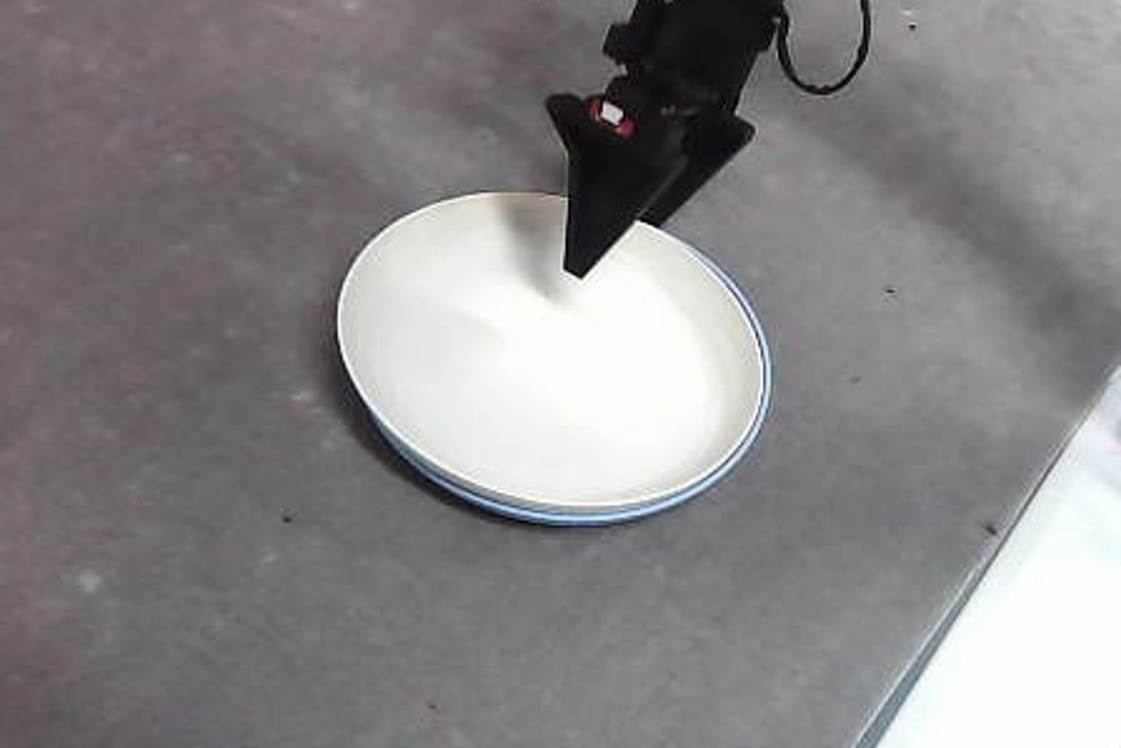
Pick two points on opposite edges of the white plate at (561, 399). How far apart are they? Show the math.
Real size ≈ 20.8 cm
Edge pixels: (340, 295), (756, 426)
Size in the image = sqrt((756 - 340)^2 + (426 - 295)^2) = 436 px
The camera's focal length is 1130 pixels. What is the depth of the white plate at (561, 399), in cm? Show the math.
Distance = focal length * real size / size in the image = 1130 * 20.8 / 436 = 53.9 cm
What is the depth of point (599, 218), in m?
0.55
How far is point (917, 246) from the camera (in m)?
0.67
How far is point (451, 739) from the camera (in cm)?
45.7
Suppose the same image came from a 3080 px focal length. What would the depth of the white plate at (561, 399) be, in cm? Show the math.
Distance = focal length * real size / size in the image = 3080 * 20.8 / 436 = 146.9 cm
